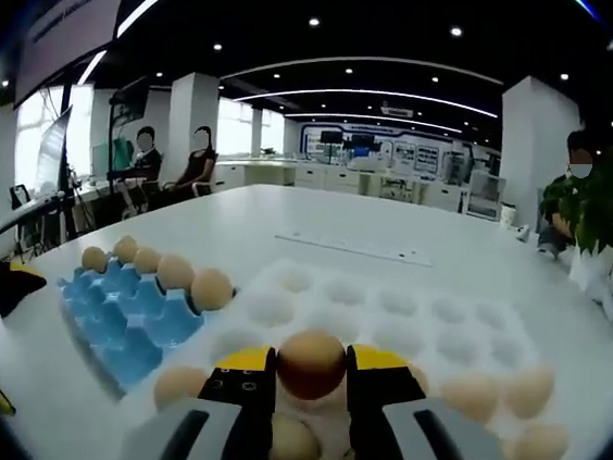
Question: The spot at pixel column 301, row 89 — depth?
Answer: 493.3cm

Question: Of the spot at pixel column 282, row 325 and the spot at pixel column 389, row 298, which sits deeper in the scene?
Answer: the spot at pixel column 389, row 298

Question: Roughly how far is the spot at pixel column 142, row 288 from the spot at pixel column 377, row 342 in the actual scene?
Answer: 22.6cm

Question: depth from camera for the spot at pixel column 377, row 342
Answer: 15.2cm

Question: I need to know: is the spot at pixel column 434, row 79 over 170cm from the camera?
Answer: yes

